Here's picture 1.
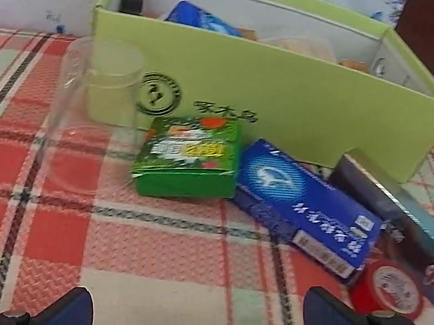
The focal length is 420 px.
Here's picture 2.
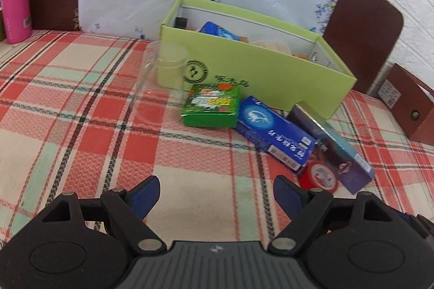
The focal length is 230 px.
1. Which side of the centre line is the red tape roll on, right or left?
right
